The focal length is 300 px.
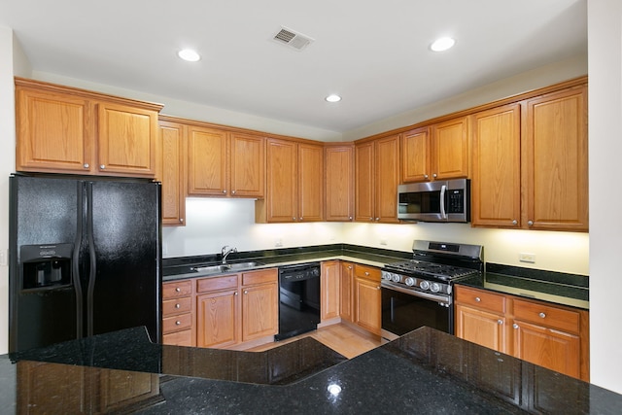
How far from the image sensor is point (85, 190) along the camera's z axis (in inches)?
83.5

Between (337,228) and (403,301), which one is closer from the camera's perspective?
(403,301)

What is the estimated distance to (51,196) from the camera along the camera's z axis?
79.5 inches

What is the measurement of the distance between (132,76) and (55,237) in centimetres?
154

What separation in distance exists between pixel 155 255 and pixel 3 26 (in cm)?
179

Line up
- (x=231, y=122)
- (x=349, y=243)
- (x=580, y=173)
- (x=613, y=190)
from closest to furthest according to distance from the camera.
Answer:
(x=613, y=190)
(x=580, y=173)
(x=231, y=122)
(x=349, y=243)

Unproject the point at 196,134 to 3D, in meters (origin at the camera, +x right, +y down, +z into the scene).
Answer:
(-1.22, -0.78, 3.16)

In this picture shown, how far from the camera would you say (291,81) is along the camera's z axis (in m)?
2.76

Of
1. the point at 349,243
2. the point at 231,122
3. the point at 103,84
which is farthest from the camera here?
the point at 349,243

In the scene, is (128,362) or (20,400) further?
(128,362)

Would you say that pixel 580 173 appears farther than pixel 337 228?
No

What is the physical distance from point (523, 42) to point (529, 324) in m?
2.06

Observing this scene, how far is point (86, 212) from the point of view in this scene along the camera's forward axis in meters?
2.12

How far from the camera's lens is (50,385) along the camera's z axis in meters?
0.83

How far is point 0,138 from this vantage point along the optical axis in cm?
197

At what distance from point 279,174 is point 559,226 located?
2780mm

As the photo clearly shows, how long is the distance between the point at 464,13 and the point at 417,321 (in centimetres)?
258

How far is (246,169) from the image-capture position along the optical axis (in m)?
3.47

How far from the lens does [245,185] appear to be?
3.46 metres

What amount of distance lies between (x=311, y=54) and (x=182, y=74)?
120cm

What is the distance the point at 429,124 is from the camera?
314cm

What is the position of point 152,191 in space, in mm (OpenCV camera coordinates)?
(-1274, -125, 2367)

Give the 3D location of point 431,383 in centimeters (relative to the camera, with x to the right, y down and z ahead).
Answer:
(34, 50, 83)
